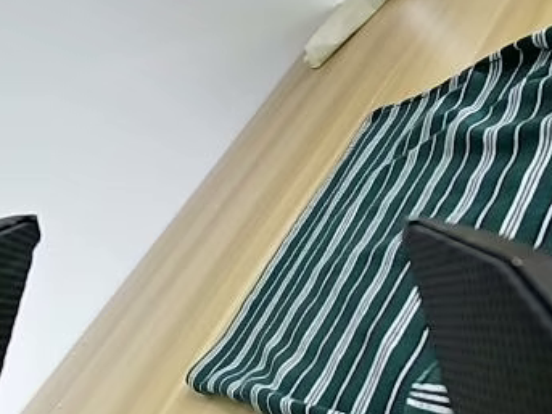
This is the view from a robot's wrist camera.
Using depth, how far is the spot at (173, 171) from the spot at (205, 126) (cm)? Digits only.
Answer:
10.0
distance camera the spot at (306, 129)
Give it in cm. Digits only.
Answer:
64.8
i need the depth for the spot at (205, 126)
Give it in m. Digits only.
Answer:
0.813
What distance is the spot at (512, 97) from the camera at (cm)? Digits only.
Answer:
32.5
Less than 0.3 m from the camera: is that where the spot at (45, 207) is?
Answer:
No.
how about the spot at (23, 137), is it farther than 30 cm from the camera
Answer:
Yes.
